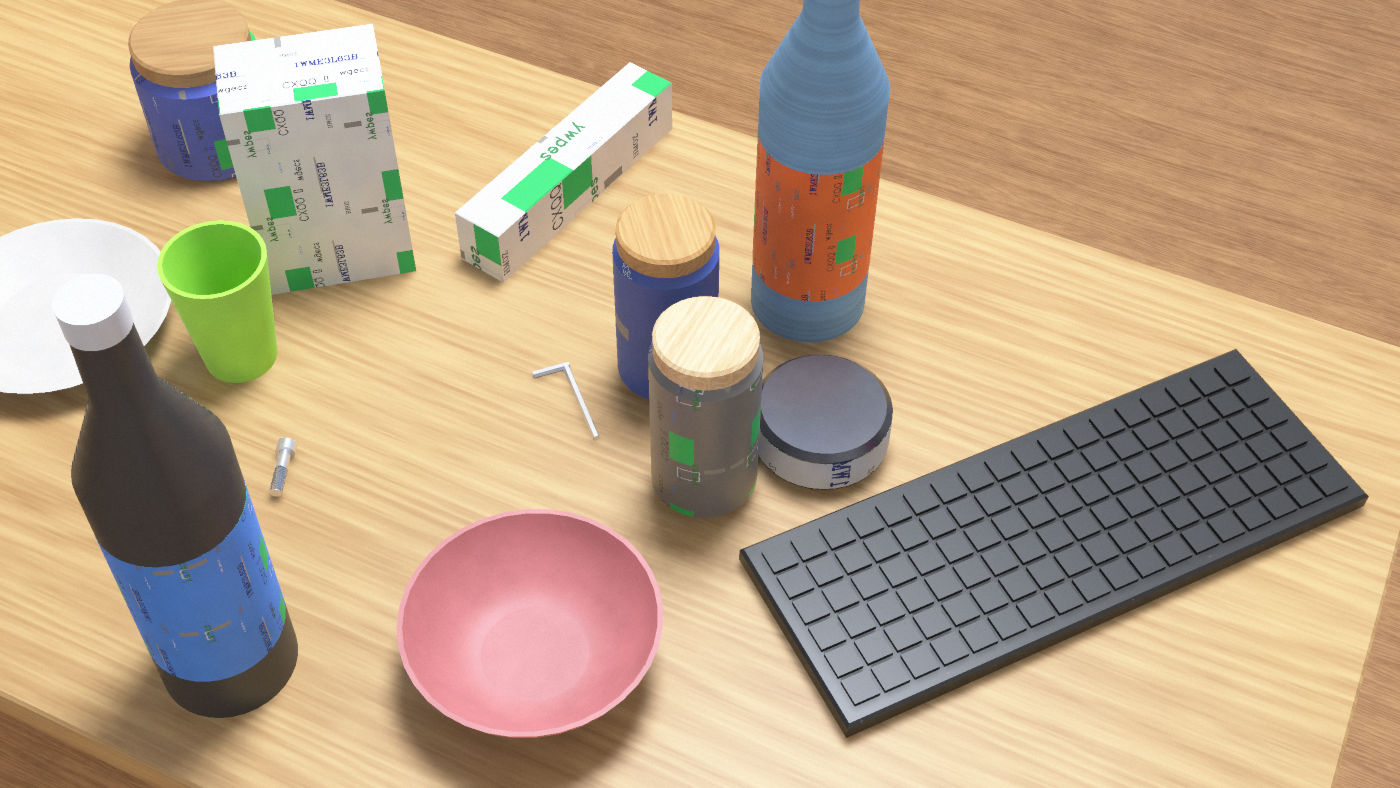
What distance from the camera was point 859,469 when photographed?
41.17 inches

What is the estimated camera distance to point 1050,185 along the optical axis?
2.23 metres

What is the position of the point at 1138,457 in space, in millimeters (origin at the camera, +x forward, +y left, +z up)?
(1053, -266, -39)

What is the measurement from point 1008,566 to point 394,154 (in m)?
0.45

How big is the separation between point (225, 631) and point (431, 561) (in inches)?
4.95

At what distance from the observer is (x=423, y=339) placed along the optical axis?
1.13 m

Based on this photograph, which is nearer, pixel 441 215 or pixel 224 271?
pixel 224 271

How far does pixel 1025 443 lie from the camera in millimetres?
1063

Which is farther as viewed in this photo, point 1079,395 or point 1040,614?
point 1079,395

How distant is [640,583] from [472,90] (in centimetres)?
47.5

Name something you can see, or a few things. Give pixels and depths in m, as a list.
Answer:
- jar (185, 83): 1.152 m
- box (315, 156): 1.073 m

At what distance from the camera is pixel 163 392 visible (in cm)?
80.0

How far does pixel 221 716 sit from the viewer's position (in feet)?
3.13

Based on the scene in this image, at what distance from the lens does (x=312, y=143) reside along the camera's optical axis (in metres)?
1.06

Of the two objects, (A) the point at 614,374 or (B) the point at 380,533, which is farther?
(A) the point at 614,374

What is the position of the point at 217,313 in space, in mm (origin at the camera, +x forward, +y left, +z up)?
(1045, 291, 48)

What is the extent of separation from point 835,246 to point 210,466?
1.368 ft

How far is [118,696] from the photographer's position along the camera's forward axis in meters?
0.96
